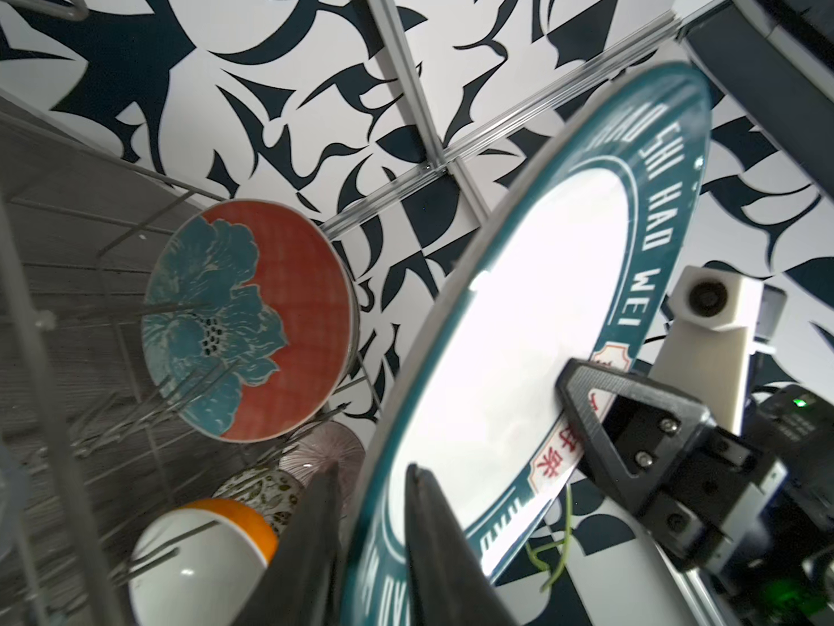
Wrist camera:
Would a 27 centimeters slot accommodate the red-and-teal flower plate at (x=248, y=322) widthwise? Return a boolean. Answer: True
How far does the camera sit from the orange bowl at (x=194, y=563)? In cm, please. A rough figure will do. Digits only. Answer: 29
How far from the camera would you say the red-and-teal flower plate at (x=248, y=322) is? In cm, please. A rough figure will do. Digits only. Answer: 38
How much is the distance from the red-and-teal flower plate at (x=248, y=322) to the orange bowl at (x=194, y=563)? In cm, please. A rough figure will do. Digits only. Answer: 19
